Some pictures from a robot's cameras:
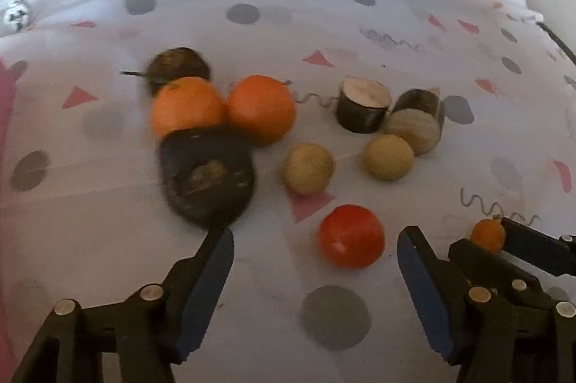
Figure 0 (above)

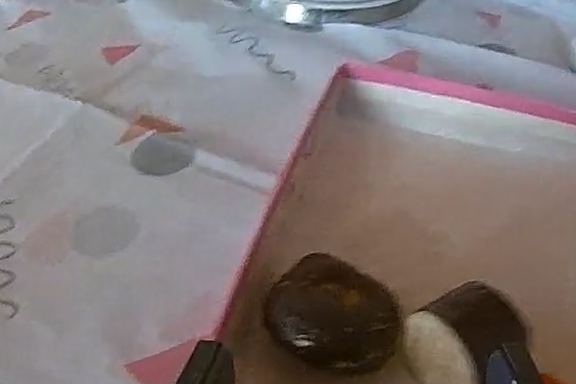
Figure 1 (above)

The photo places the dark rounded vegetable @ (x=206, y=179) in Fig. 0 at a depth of 0.13 meters.
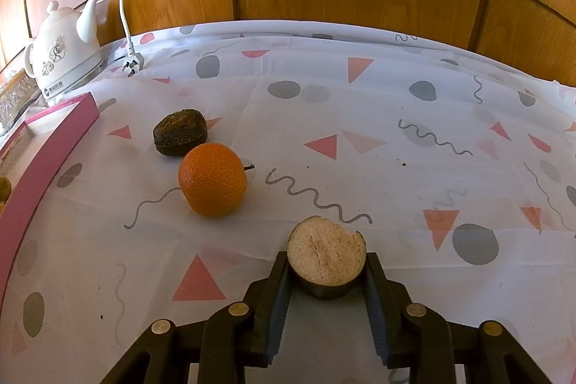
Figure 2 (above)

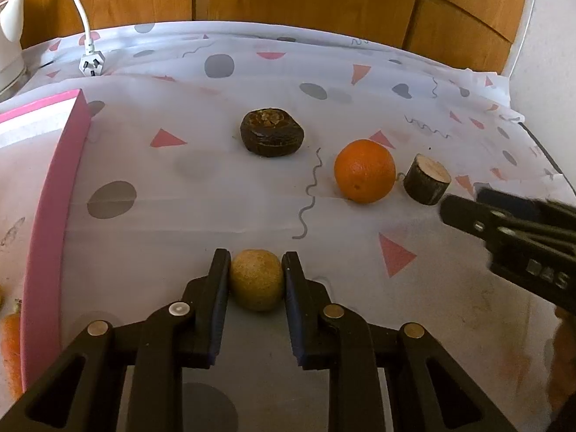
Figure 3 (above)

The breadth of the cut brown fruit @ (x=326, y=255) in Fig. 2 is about 0.03 meters.
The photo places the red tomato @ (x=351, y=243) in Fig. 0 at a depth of 0.13 meters.
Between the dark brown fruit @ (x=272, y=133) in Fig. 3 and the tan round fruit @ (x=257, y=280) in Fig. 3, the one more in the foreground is the tan round fruit.
